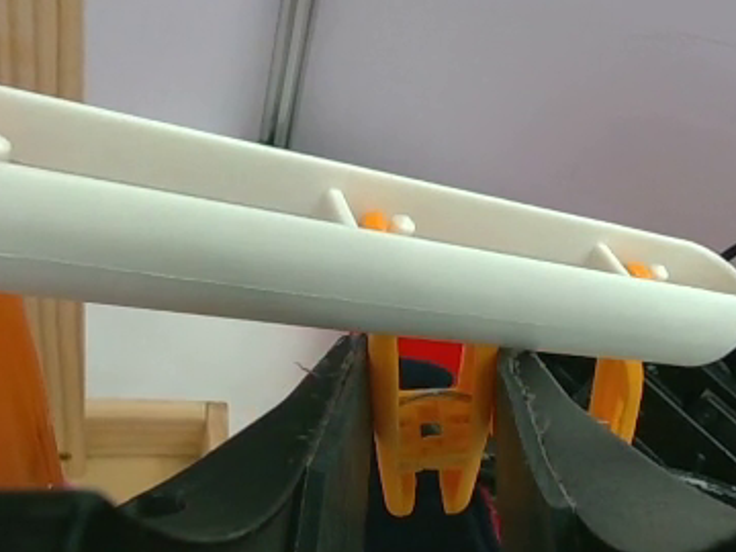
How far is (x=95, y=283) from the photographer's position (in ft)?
0.313

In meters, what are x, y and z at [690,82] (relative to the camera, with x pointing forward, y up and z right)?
(0.706, 0.177, 0.295)

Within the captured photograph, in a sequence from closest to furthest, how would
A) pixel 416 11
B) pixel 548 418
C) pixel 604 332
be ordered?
1. pixel 548 418
2. pixel 604 332
3. pixel 416 11

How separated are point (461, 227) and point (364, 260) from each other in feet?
0.078

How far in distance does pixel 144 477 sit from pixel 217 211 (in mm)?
519

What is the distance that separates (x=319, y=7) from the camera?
0.864 m

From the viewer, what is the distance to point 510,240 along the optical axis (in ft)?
0.414

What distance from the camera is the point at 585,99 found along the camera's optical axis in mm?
766

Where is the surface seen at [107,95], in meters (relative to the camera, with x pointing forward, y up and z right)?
(0.696, 0.155, -0.222)

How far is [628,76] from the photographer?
0.732m

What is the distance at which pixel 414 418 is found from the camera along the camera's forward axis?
139mm

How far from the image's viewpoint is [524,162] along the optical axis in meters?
0.834

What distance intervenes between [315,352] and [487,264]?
607mm

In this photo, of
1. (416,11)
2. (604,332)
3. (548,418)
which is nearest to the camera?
(548,418)

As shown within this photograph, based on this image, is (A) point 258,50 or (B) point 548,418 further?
(A) point 258,50

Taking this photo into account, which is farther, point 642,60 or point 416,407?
point 642,60

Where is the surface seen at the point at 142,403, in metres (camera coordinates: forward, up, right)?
(0.556, -0.086, -0.153)

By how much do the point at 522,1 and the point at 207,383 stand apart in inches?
17.89

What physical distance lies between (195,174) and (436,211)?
0.118ft

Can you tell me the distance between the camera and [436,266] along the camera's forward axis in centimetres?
10.9

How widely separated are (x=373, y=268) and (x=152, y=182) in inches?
1.21

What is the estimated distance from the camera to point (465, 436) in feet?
0.469
